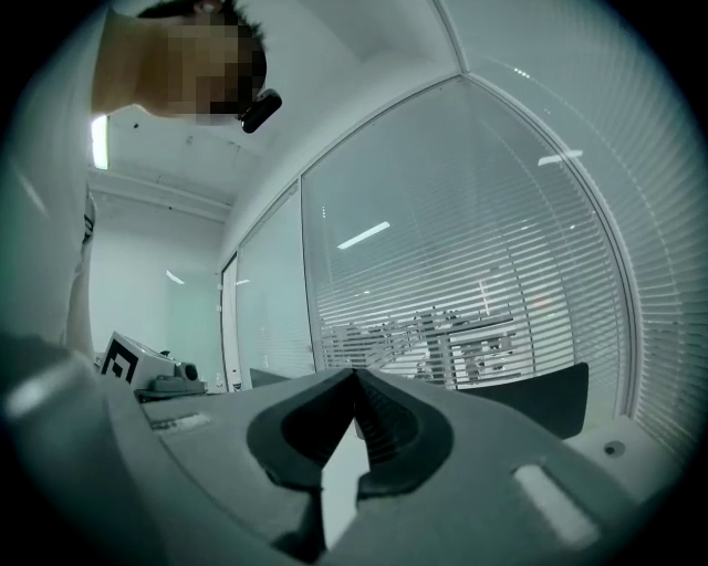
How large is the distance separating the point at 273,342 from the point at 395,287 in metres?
0.894

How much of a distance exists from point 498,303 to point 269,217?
1.613 m

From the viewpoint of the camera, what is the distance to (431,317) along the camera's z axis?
50.6cm

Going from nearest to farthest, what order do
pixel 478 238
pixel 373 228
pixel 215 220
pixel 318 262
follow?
pixel 478 238
pixel 373 228
pixel 318 262
pixel 215 220

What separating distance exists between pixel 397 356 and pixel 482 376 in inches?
11.10

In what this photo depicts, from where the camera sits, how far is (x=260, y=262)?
1274mm

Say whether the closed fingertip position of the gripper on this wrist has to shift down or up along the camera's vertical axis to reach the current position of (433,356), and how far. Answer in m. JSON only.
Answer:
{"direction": "down", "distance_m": 0.185}

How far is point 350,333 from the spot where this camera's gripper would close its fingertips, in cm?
59.7

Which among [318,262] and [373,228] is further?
[318,262]

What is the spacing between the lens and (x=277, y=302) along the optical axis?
1037 mm

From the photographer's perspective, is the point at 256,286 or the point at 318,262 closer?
the point at 318,262

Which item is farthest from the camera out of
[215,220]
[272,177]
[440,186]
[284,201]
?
[215,220]

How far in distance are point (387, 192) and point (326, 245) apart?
15.14 inches

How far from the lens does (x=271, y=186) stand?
53.59 inches

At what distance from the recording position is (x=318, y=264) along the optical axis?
848 millimetres

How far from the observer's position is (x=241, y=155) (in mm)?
1666

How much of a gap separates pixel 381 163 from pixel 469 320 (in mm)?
765

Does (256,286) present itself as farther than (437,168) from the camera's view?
Yes

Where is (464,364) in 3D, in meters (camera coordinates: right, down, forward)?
(0.326, 0.249, 0.424)

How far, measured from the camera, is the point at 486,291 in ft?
1.380

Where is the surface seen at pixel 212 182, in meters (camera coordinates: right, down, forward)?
(-2.133, -1.481, 1.815)

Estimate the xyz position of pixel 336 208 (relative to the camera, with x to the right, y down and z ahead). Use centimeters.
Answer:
(-10.0, -38.4, 82.4)

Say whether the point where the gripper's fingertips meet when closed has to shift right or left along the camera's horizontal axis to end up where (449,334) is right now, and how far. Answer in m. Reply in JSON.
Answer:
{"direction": "right", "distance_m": 0.296}

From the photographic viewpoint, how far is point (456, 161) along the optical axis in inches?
19.52

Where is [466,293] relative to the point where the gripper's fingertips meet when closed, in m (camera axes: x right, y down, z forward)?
(0.342, -0.018, 0.348)

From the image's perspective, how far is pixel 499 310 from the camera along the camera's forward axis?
1.285ft

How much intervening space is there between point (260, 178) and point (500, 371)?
247.1 cm
